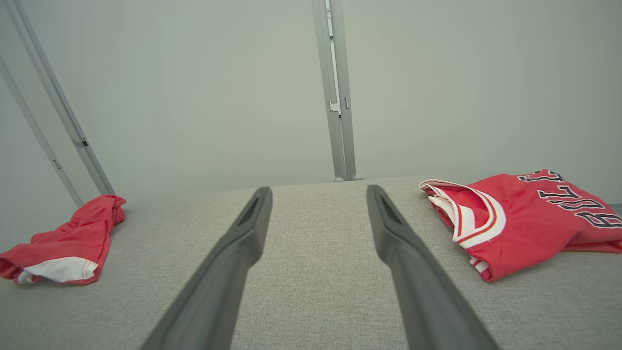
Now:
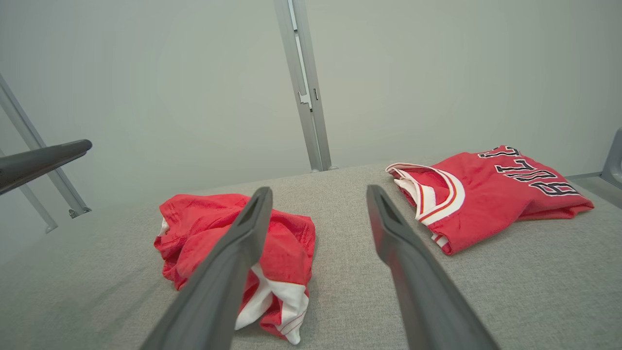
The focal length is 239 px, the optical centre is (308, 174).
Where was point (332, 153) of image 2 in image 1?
[357, 163]
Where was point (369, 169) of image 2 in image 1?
[399, 183]
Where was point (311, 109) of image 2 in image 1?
[340, 117]
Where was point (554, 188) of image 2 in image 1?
[601, 220]
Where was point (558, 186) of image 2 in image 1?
[605, 217]
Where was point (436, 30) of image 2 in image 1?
[475, 45]
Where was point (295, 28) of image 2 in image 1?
[331, 34]
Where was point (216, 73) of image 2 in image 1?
[251, 77]
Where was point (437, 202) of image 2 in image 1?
[476, 224]
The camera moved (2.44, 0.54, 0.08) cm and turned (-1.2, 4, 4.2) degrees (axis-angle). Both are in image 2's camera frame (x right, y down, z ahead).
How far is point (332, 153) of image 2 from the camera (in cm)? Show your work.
Same point in image 1: (357, 163)
Lens distortion: small
Without the rotation = (357, 163) rotated by (1.2, -4, -4.2) degrees = (339, 155)
Shift in x = 339 - 332 = 7 px, too small to triangulate
Estimated depth ~ 81.0 cm
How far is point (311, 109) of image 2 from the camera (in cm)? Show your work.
Same point in image 1: (340, 117)
Lens distortion: small
Without the rotation = (340, 117) rotated by (1.2, -4, -4.2) degrees = (319, 110)
Shift in x = 319 - 311 = 8 px, too small to triangulate
Estimated depth ~ 74.8 cm
